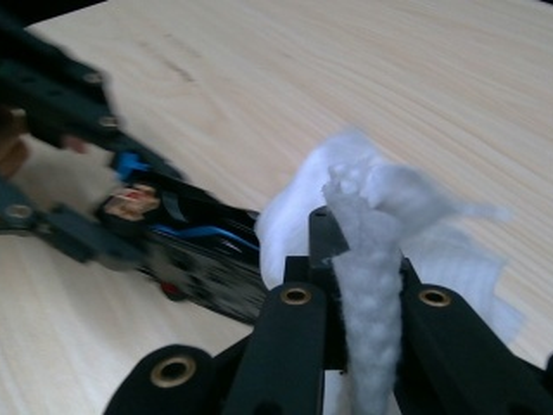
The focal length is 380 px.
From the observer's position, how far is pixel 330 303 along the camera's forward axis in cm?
7.7

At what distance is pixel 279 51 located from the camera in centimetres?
32.8

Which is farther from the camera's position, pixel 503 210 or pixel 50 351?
pixel 503 210

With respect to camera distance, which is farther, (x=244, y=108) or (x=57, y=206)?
(x=244, y=108)

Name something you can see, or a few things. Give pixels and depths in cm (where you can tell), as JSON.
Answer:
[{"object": "toy car", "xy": [201, 251], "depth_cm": 13.6}, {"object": "bunched white wet wipe", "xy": [372, 215]}]

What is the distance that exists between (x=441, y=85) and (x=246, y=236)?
0.231 m

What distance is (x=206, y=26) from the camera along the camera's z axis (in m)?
0.365

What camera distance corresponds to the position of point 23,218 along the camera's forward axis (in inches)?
5.62

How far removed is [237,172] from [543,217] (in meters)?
0.181

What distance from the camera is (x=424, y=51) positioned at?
0.313 m

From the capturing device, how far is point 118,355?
17.4 centimetres

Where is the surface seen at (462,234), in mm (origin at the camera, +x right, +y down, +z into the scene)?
(100, 14, 195)

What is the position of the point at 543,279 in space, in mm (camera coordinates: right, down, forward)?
(133, 36, 176)

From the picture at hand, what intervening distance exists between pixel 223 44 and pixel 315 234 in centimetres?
30.3

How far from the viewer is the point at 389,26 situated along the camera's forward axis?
34.3 centimetres

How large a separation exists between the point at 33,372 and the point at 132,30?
316 mm

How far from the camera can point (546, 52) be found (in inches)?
11.78

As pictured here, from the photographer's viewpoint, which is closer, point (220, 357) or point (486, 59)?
point (220, 357)
